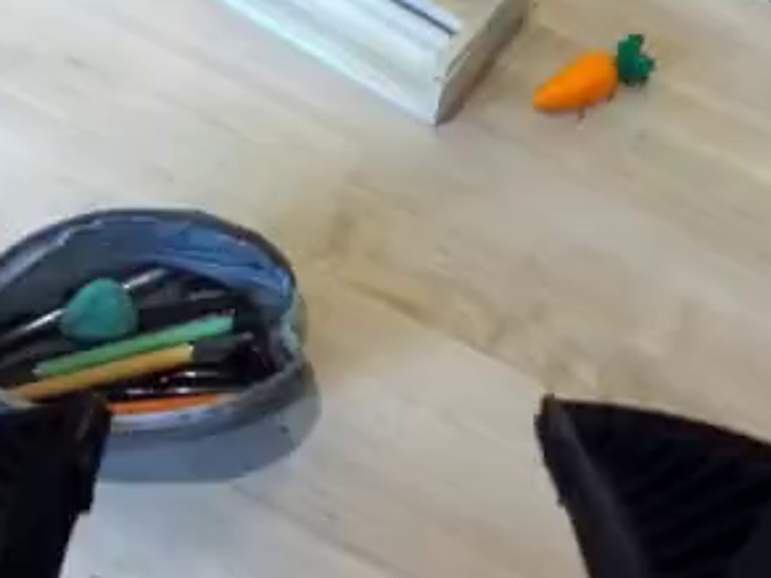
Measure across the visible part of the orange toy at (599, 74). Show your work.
Actual size ≈ 7.4 cm
Edge pixels: (534, 102), (643, 56)
Size in pixels = √((643 − 534)² + (102 − 56)²) = 118 px
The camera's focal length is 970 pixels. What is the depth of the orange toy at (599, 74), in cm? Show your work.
Distance = focal length × actual size ÷ size in pixels = 970 × 7.4 ÷ 118 = 60.8 cm
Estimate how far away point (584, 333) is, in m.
0.565
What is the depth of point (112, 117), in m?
0.613
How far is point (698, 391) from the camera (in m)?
0.553
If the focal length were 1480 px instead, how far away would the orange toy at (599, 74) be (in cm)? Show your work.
Distance = focal length × actual size ÷ size in pixels = 1480 × 7.4 ÷ 118 = 92.8 cm
